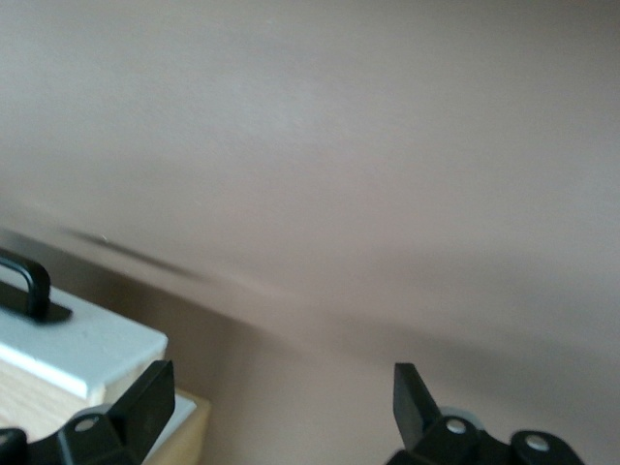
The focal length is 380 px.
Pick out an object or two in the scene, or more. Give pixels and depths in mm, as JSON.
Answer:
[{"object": "white panel", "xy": [77, 349], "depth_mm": 260}]

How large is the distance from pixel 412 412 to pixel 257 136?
11.87 inches

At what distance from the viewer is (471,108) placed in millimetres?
317

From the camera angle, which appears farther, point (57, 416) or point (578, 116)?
point (578, 116)

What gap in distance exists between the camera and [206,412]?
16.25 inches

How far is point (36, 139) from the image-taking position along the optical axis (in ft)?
1.40

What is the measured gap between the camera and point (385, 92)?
33.2 centimetres

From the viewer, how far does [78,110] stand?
40.9 centimetres

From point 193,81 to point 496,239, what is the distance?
32.4 centimetres

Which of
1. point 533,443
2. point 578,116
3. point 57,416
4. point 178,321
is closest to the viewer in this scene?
point 533,443

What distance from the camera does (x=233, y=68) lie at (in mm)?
361

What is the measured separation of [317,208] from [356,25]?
6.58 inches

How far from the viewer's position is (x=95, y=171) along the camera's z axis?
0.41 meters

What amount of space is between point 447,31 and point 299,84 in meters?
0.13

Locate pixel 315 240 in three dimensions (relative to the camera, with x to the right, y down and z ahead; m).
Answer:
(0.003, 0.007, 0.365)

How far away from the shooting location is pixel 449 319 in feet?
1.13

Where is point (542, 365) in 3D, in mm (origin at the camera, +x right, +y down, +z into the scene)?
(205, 118, 331)

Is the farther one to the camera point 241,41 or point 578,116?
point 241,41
